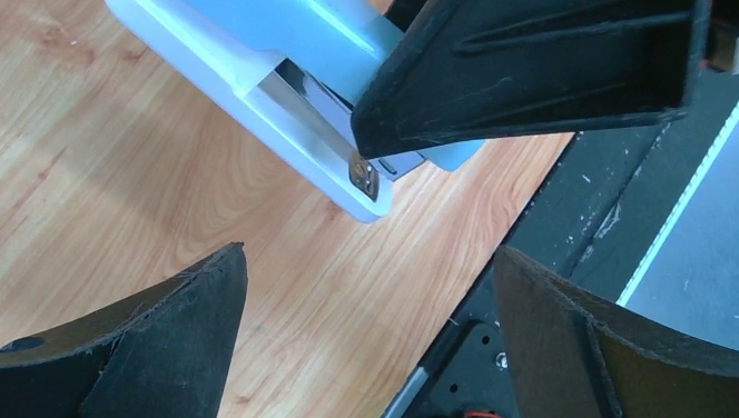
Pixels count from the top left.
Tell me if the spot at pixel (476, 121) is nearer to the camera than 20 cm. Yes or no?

Yes

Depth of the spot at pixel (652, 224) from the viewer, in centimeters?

39.3 cm

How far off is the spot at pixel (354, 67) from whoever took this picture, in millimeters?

119 mm

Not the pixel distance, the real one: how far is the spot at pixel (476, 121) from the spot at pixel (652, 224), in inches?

13.6 in

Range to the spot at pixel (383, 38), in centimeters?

12.0 cm

